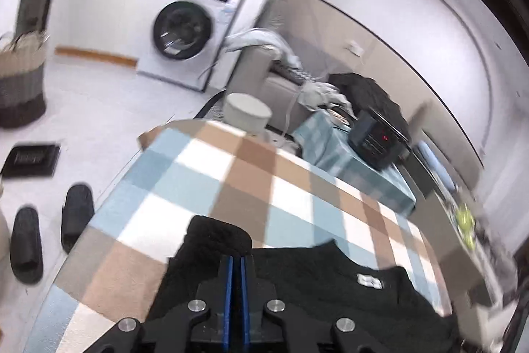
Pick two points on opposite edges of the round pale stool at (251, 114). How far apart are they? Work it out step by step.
Actual size ≈ 29.3 cm
Opposite edges: (223, 102), (268, 122)
Apparent size = √((268 − 223)² + (122 − 102)²) = 49 px
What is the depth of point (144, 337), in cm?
6.3
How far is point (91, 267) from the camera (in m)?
0.15
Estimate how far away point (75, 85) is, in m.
1.16
